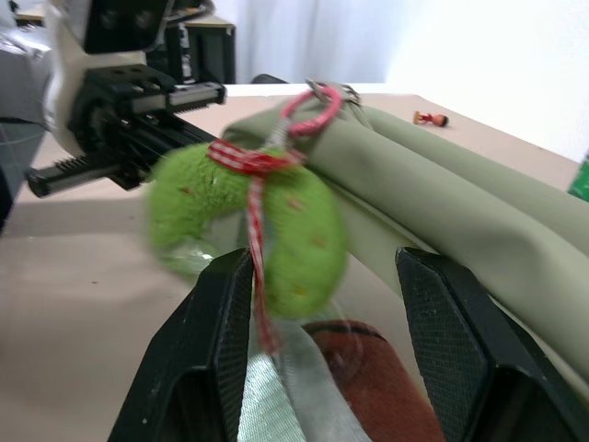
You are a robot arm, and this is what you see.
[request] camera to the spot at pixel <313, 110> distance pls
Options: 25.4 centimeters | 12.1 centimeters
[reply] 12.1 centimeters
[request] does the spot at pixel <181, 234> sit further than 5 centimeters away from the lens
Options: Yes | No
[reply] Yes
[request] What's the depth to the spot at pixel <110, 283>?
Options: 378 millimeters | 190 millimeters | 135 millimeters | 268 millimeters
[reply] 268 millimeters
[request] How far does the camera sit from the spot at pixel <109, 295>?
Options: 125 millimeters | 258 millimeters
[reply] 258 millimeters
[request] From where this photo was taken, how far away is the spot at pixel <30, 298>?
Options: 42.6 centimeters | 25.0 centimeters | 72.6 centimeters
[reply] 25.0 centimeters
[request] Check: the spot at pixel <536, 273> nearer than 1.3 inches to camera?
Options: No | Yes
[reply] No
